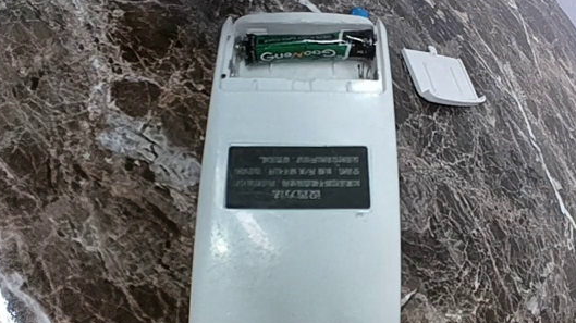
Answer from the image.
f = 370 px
Check whether the width of the black label seen at (268, 176) is under 0.027 m. Write 1 for yes and 0 for no.
1
Please tell me how long the black label seen at (268, 176) is. No need to be exact.
0.04 m
